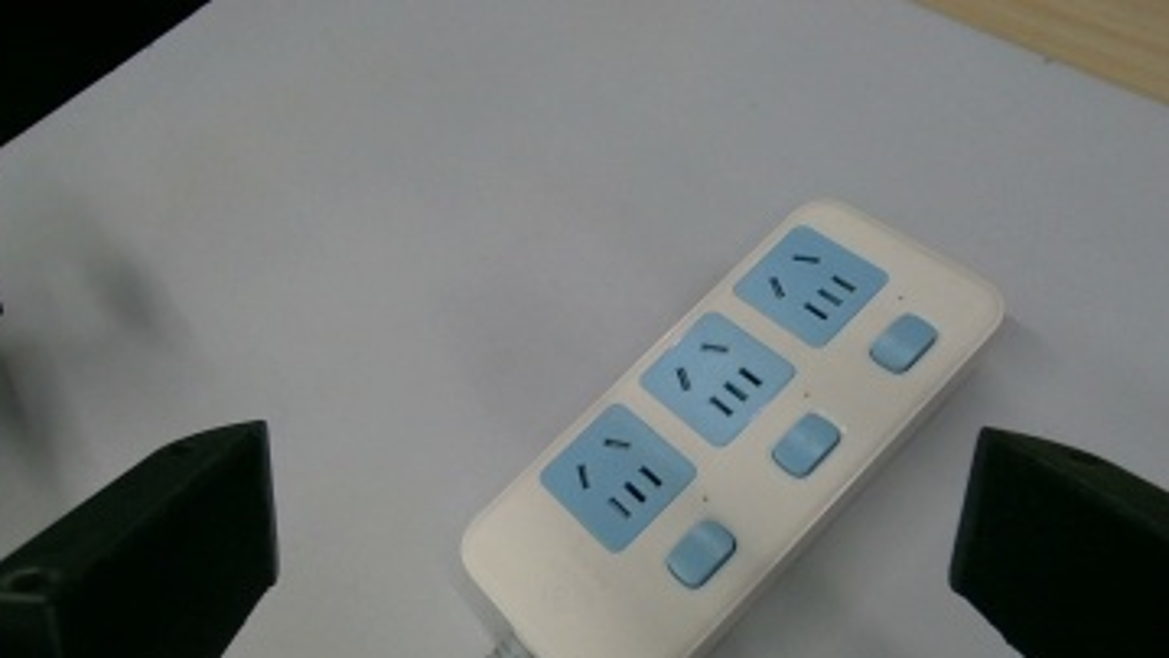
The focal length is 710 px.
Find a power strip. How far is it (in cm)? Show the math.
Location: (630, 545)
Opposite edges: (529, 647), (925, 251)
Apparent size = sqrt((925 - 529)^2 + (647 - 251)^2) = 560 px
True size: about 16.4 cm
Depth = focal length * true size / apparent size = 710 * 16.4 / 560 = 20.8 cm
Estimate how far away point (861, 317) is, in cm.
20.8
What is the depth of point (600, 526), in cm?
20.0
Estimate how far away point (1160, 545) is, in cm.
6.5
